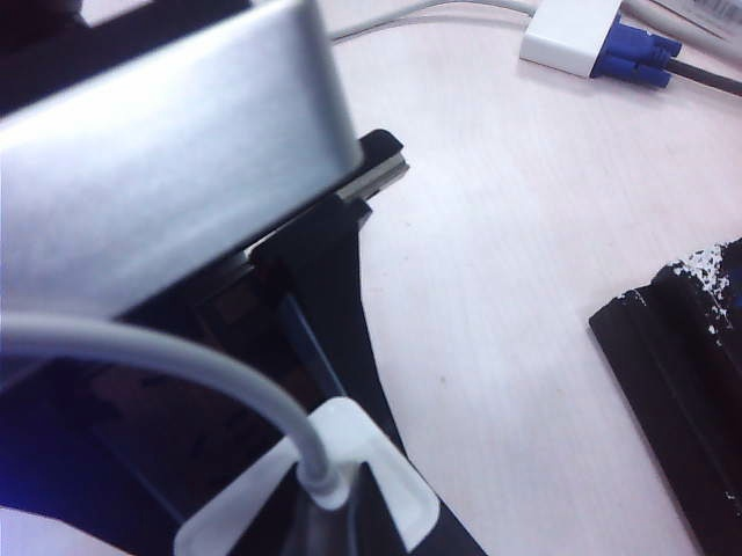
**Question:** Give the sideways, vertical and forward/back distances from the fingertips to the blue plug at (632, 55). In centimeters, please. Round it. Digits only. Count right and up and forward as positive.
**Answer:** [12, 4, 20]

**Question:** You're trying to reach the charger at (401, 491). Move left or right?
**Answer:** right

